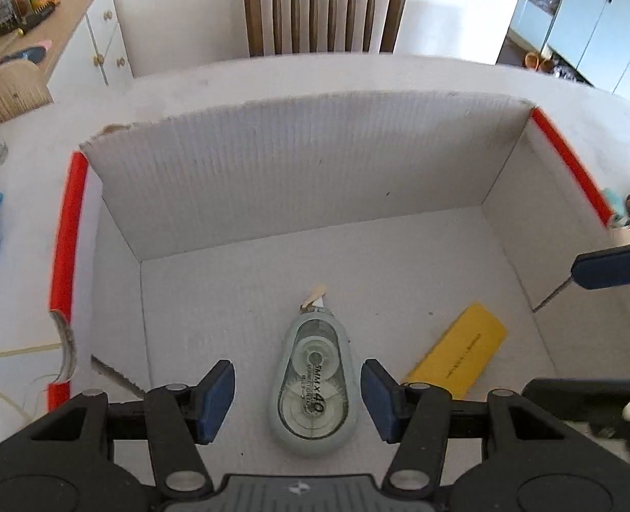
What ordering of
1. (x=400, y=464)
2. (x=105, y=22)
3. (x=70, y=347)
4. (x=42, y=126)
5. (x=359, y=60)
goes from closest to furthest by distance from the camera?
(x=400, y=464)
(x=70, y=347)
(x=42, y=126)
(x=359, y=60)
(x=105, y=22)

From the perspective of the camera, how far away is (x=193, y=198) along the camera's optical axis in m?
0.221

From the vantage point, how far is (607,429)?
0.079m

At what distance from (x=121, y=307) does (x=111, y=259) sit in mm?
27

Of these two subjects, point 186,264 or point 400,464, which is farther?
point 186,264

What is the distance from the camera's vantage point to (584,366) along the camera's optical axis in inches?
7.78

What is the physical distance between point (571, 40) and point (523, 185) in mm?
2638

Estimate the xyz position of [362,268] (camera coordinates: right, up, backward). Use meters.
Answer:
(0.033, -0.008, -0.262)

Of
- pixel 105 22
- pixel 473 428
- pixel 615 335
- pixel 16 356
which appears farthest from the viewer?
pixel 105 22

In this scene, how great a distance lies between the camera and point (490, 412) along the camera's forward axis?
0.084 meters

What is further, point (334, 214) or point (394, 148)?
point (334, 214)

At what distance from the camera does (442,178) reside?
261 mm

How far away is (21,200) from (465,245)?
0.396 m

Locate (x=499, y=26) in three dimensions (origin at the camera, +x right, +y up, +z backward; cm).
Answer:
(69.3, 86.4, -111.6)

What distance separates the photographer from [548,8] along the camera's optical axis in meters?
1.874

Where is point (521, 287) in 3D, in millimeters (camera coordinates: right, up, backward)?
(158, -22, -261)

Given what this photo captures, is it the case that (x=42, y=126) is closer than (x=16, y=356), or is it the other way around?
(x=16, y=356)

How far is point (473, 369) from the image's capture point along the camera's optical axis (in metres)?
0.195

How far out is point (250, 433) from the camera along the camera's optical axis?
19.9cm

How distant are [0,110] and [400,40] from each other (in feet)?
3.823

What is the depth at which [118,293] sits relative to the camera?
19.2 centimetres

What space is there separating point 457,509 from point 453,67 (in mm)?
513

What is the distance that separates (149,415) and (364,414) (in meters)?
0.155
